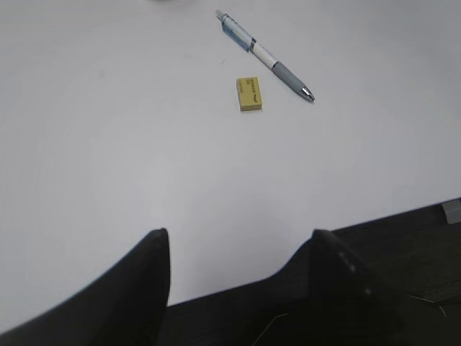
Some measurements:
The lateral shift required before the jaws line up with the blue-and-grey pen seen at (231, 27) is 0.3 centimeters to the left.
The Euclidean distance from the gripper fingertips to the small yellow eraser is 25.5 centimeters.
The blue-and-grey pen lies ahead of the gripper tips, along the gripper axis, by 31.0 centimeters.
In the gripper's frame, the blue-and-grey pen sits relative to its pointing line, up or down, at 6.9 centimeters up.
